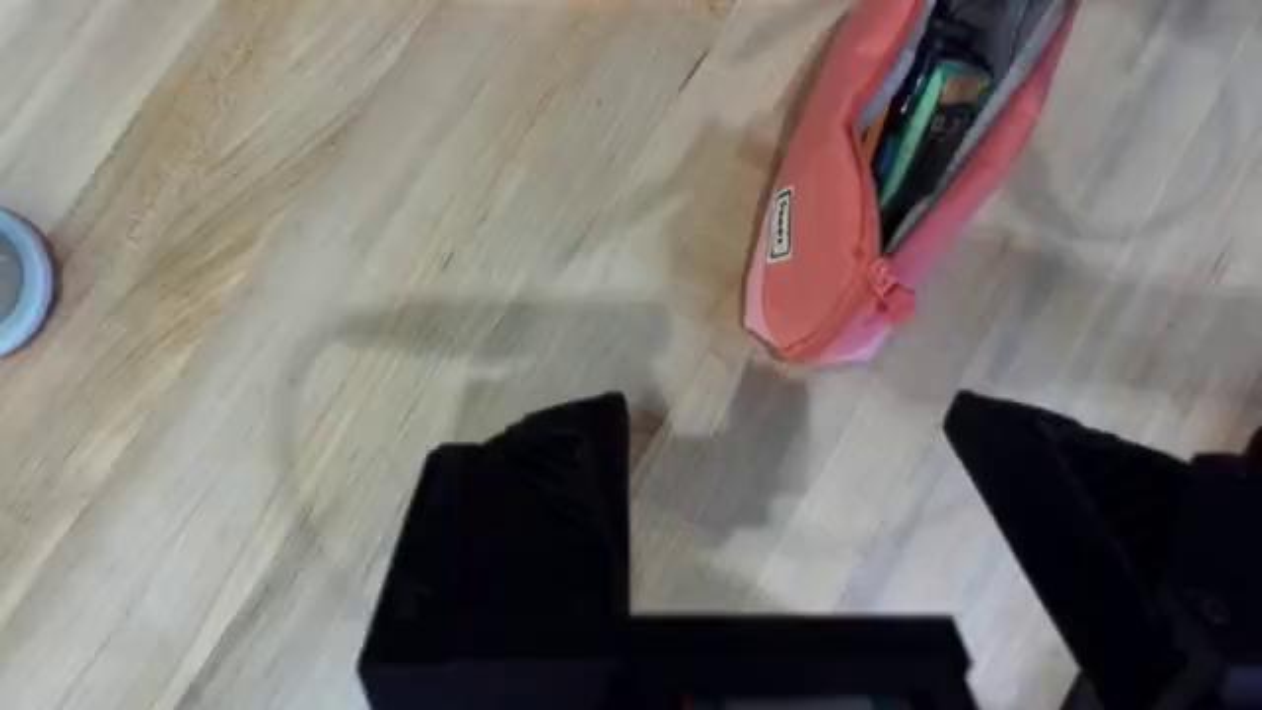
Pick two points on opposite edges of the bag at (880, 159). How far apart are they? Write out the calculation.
Physical span: about 9.3 cm
Edges: (800, 126), (982, 201)
Span in the image = sqrt((982 - 800)^2 + (201 - 126)^2) = 197 px
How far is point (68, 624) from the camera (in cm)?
35.8
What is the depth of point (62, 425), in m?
0.361
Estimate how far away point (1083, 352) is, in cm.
43.1
